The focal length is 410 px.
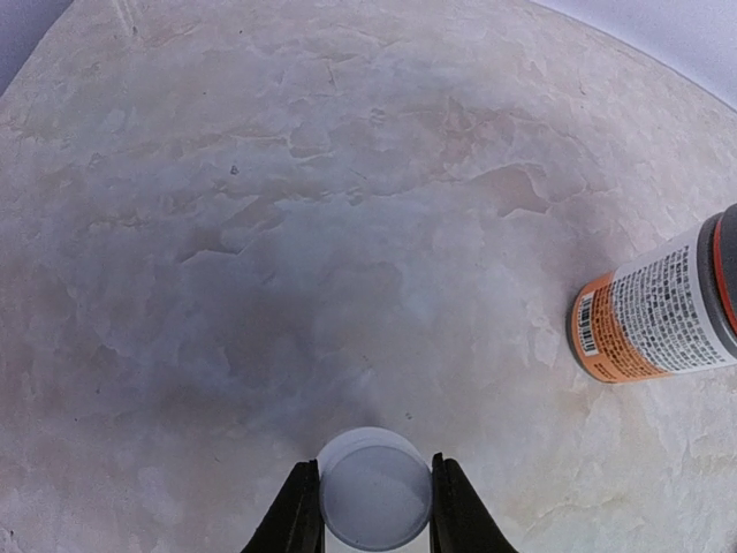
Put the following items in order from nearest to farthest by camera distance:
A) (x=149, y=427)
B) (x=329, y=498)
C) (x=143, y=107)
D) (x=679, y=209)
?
(x=329, y=498), (x=149, y=427), (x=143, y=107), (x=679, y=209)

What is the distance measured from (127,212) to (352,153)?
4.38 inches

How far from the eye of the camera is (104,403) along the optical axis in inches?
5.48

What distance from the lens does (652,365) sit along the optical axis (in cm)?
12.7

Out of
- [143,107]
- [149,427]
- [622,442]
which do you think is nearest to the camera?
[149,427]

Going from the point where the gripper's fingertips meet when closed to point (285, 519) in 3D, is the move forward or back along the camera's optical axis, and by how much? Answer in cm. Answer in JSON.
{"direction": "back", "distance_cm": 2.7}

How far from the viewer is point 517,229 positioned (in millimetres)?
188

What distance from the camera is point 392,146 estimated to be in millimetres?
192

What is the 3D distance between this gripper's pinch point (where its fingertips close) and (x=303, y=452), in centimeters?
6.1

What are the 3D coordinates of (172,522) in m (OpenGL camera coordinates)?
(-0.079, -0.098, -0.129)

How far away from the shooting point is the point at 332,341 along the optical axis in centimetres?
16.1

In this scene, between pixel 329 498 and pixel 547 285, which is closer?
pixel 329 498

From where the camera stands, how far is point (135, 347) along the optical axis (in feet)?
0.49

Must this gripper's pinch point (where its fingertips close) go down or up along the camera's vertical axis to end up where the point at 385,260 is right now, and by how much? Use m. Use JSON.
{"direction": "up", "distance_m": 0.058}

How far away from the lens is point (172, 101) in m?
0.19

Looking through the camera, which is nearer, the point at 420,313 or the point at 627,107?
the point at 420,313

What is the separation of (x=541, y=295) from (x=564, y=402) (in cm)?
5.1

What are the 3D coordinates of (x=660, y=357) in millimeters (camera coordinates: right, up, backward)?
(106, -29, -121)

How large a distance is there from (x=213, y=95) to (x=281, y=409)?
161 millimetres

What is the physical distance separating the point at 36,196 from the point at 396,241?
0.19m

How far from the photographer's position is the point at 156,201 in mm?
169

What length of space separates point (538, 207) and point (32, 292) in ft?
0.83

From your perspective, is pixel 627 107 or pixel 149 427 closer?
pixel 149 427

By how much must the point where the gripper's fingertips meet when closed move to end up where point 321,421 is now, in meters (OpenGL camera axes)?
(-0.020, -0.005, -0.057)

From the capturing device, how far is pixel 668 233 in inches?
8.06

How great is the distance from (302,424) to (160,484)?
0.07m

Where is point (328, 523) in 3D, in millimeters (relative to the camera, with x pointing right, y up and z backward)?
(-9, -57, -82)
